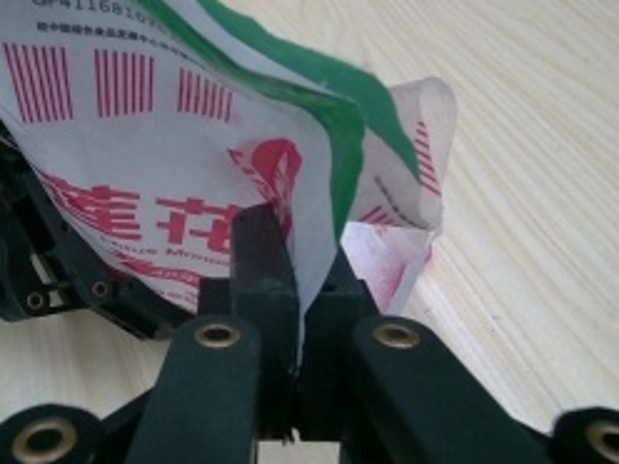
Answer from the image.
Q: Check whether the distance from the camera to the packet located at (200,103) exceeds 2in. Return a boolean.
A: true
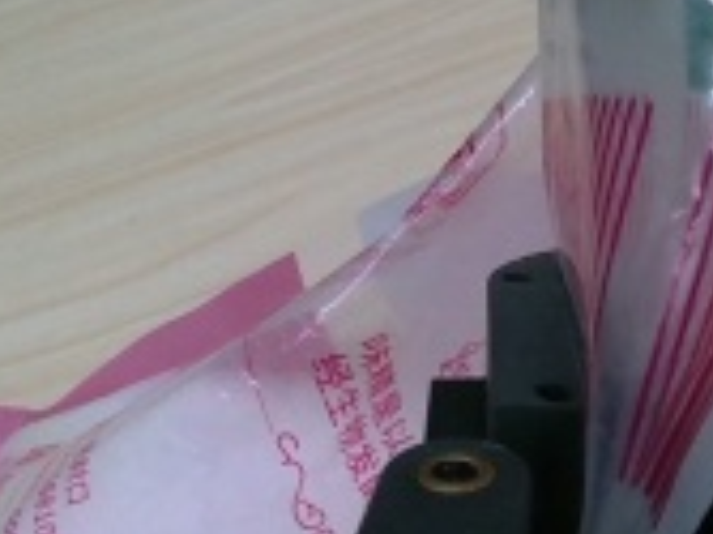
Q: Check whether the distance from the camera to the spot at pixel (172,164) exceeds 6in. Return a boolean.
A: true
